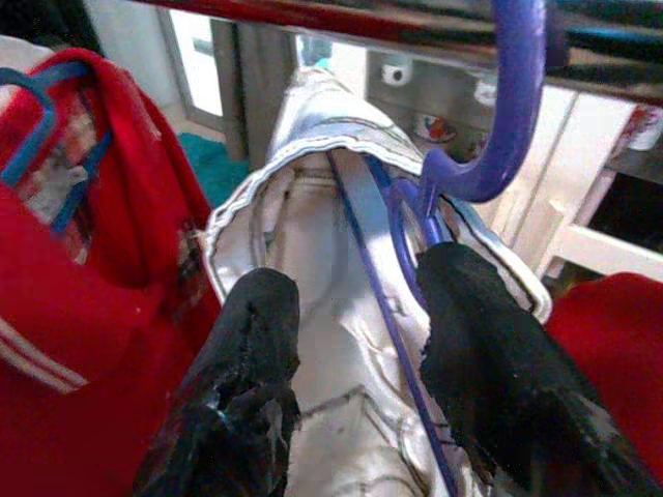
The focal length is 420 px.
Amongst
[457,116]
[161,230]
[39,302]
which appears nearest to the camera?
[39,302]

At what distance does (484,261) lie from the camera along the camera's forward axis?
0.301 ft

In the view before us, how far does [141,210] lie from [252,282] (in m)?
0.273

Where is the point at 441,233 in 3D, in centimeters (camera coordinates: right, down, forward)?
(3.1, -0.3, 11.7)

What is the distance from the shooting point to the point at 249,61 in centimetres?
101.3

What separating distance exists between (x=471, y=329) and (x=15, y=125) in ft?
0.806

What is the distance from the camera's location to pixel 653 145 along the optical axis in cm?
53.7

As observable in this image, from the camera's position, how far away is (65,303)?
194mm

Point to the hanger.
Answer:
(515, 127)

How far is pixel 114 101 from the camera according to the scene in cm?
29.5

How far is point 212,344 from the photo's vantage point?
7.1 cm

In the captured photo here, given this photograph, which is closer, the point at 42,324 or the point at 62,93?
the point at 42,324

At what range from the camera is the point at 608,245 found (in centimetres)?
58.8

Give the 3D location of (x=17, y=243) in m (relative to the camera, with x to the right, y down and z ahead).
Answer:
(-0.131, 0.000, 0.173)

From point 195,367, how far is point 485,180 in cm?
5.8

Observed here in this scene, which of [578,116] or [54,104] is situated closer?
[54,104]

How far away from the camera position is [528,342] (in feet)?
0.207

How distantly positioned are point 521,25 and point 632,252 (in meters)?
0.649
